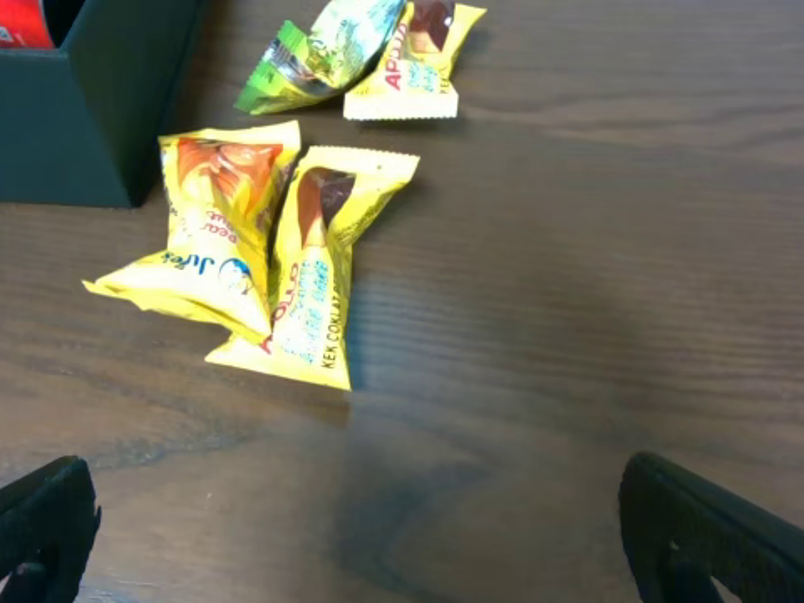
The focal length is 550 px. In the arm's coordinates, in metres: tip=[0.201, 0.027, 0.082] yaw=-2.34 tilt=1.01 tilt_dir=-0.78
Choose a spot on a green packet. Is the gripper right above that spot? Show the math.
Green packet: at (310, 64)
Going straight down, the gripper lands at: (341, 569)
Offset right in the image ~ -0.018 m
Offset up in the image ~ 0.212 m
Image right, in the arm's axes = (cos(yaw), sin(yaw)) = (cos(-2.34), sin(-2.34)) = (-0.696, -0.718)
Image up, in the arm's axes = (-sin(yaw), cos(yaw)) = (0.718, -0.696)
Move = offset right * image right + offset up * image up = -0.018 * (-0.696, -0.718) + 0.212 * (0.718, -0.696) = (0.165, -0.135) m
Goal = tip + move = (0.201, 0.027) + (0.165, -0.135) = (0.366, -0.108) m
Distance to move = sqrt(0.165**2 + (-0.135)**2) = 0.213 m
Lined up (within 0.02 m)? 0.213 >= 0.02, so no
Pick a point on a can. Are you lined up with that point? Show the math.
Can: at (2, 24)
Going straight down, the gripper lands at: (341, 569)
Offset right in the image ~ -0.130 m
Offset up in the image ~ 0.173 m
Image right, in the arm's axes = (cos(yaw), sin(yaw)) = (cos(-2.34), sin(-2.34)) = (-0.696, -0.718)
Image up, in the arm's axes = (-sin(yaw), cos(yaw)) = (0.718, -0.696)
Move = offset right * image right + offset up * image up = -0.130 * (-0.696, -0.718) + 0.173 * (0.718, -0.696) = (0.215, -0.027) m
Goal = tip + move = (0.201, 0.027) + (0.215, -0.027) = (0.416, 0.000) m
Distance to move = sqrt(0.215**2 + (-0.027)**2) = 0.217 m
Lined up (within 0.02 m)? 0.217 >= 0.02, so no
